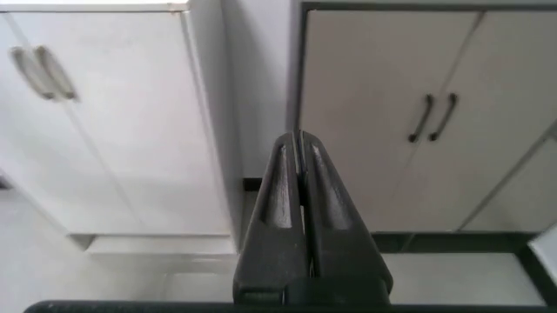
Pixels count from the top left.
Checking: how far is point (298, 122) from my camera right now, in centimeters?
57.2
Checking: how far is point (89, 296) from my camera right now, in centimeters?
81.1
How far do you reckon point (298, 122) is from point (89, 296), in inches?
31.2
